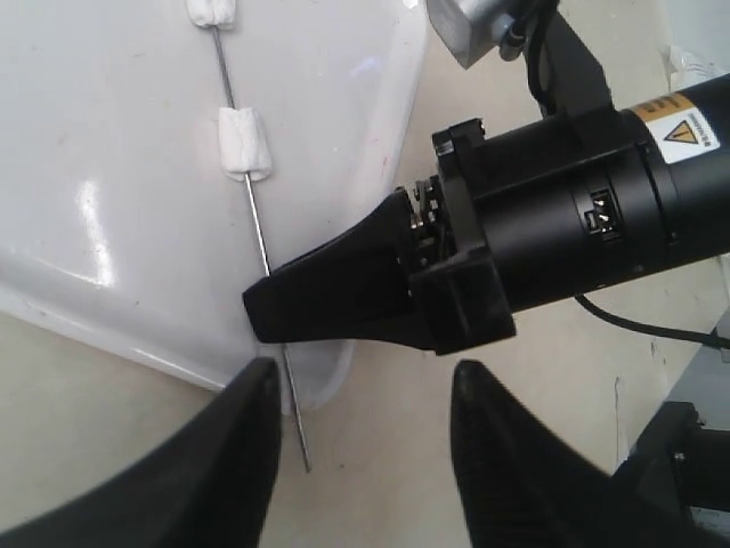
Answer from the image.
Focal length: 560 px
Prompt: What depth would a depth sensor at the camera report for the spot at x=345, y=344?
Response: 10.2 inches or so.

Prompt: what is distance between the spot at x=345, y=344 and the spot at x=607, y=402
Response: Roughly 11.5 inches in a straight line.

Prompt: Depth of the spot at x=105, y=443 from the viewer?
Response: I'd say 7.1 inches.

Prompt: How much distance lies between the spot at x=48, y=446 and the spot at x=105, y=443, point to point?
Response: 0.7 inches or so.

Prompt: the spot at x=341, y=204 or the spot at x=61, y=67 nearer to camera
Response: The closer one is the spot at x=61, y=67.

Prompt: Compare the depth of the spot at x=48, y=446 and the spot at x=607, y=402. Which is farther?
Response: The spot at x=607, y=402, by depth.

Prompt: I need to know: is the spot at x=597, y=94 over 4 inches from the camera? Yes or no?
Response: yes

